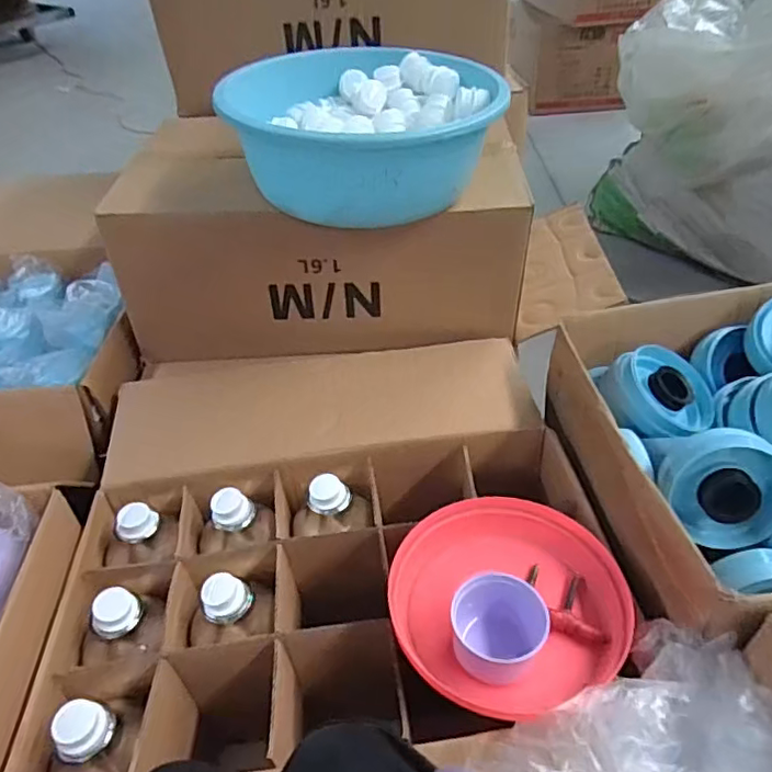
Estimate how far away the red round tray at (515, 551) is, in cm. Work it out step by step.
Edges: (388, 609), (635, 609)
Physical size ≈ 25.0 cm
Size in the image = 635 - 388 = 247 px
Focal length ≈ 630 px
Depth = focal length · physical size / size in the image = 630 · 25.0 / 247 = 63.8 cm
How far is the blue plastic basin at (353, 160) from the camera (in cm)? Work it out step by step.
Edges: (211, 103), (510, 103)
Physical size ≈ 40.3 cm
Size in the image = 510 - 211 = 299 px
Depth = focal length · physical size / size in the image = 630 · 40.3 / 299 = 84.9 cm
